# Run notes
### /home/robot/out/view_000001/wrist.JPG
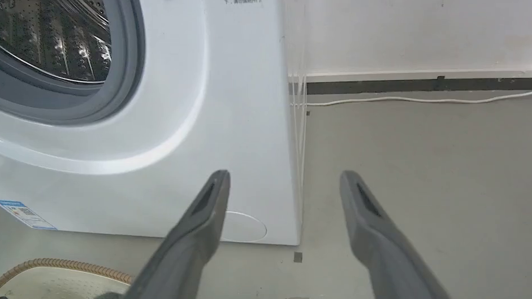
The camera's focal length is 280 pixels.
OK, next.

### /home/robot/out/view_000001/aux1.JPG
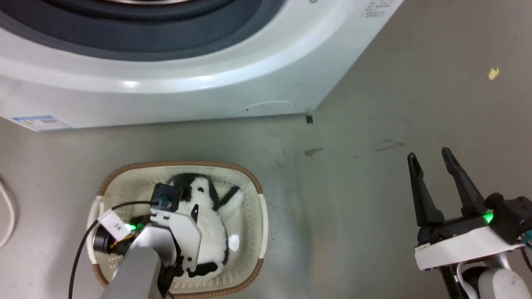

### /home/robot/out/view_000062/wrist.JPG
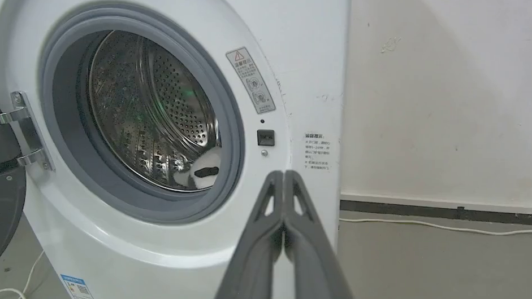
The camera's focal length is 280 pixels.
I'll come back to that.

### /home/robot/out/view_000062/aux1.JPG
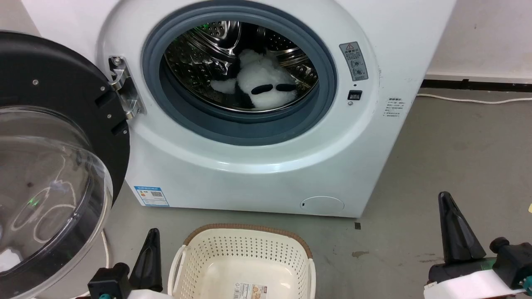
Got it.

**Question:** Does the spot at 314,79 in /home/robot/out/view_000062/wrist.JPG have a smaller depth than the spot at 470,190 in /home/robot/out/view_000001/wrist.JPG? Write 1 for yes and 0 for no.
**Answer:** 1

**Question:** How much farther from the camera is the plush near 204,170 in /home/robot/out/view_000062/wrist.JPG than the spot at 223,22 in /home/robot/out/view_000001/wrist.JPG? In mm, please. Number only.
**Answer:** 363

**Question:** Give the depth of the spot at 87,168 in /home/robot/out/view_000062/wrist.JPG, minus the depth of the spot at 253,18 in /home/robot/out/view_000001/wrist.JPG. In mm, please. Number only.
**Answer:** 260

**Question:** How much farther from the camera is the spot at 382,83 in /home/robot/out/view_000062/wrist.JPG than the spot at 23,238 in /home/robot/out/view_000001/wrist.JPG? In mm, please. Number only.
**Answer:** 150

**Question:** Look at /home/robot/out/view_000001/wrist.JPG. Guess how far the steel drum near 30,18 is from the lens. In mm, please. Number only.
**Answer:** 473

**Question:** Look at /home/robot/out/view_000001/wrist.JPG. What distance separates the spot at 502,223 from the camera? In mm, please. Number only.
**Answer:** 516

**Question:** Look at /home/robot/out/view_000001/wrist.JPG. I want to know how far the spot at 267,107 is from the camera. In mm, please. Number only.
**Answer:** 289

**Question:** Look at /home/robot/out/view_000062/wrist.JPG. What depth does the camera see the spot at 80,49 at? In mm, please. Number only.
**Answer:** 429

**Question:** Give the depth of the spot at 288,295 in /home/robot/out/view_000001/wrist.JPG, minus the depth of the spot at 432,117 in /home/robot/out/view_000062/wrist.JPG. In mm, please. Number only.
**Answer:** -303

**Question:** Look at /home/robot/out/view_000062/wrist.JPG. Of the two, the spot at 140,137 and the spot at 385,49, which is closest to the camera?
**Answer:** spot at 140,137

